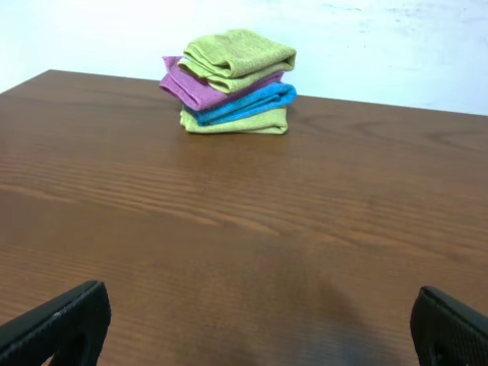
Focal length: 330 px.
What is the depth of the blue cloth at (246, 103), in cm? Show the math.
Physical size ≈ 15.2 cm
Opposite edges: (196, 119), (295, 89)
Size in the image = √((295 - 196)² + (119 - 89)²) = 103 px
Depth = focal length × physical size / size in the image = 330 × 15.2 / 103 = 48.7 cm
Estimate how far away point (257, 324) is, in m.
0.253
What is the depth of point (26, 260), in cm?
29.1
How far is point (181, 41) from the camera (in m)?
0.615
